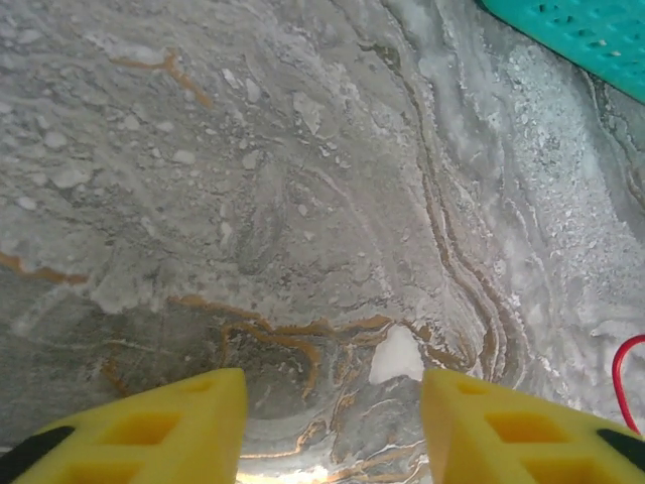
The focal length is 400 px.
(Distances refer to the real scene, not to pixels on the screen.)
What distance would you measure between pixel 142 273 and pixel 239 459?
0.049 metres

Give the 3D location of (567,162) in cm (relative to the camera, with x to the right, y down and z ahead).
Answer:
(10.0, -3.3, 16.4)

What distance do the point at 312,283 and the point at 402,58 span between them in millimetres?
74

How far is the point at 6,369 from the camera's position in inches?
2.92

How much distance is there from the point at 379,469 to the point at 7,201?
0.115 metres

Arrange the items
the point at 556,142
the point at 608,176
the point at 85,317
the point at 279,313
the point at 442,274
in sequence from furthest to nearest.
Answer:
the point at 608,176 > the point at 556,142 > the point at 442,274 > the point at 279,313 > the point at 85,317

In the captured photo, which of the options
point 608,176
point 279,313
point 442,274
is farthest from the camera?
point 608,176

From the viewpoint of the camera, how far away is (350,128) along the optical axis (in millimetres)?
111

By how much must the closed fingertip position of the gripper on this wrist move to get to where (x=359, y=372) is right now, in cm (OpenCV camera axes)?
(0.8, 0.2, 2.0)

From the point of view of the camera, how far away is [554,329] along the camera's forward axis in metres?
0.160

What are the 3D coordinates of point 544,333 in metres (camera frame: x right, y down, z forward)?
(0.087, 0.036, 0.157)

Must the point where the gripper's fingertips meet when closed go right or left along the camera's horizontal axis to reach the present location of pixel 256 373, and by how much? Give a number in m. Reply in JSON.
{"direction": "left", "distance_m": 0.019}

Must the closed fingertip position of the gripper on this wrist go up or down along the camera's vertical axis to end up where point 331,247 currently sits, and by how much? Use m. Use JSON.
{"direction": "up", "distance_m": 0.034}

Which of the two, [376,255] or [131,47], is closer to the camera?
[131,47]

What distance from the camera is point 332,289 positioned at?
109 millimetres

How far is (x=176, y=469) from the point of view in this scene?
56 millimetres

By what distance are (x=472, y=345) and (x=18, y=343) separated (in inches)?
4.96

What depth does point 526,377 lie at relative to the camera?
151 mm

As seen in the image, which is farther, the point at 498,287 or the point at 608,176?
the point at 608,176

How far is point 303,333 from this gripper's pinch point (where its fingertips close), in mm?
18

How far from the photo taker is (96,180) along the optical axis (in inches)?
3.19

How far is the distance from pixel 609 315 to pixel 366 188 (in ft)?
0.477

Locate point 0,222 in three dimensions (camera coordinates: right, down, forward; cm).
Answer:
(-6.2, -0.4, 7.4)

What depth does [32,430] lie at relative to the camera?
0.076 m

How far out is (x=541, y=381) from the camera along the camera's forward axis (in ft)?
0.512

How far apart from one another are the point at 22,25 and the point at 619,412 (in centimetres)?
25.7

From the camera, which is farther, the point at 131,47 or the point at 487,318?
the point at 487,318
